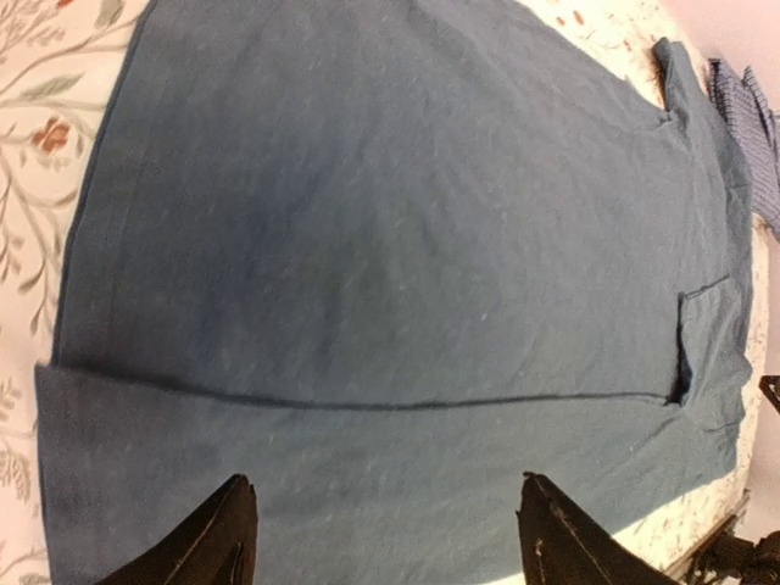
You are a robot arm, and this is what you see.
[INFO] Fingers up or down in cam image for the flowered cover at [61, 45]: Up.
[INFO] TCP lateral offset to the flowered cover: 5.4 inches left.
[INFO] lens-to-flowered cover distance: 4.6 inches.
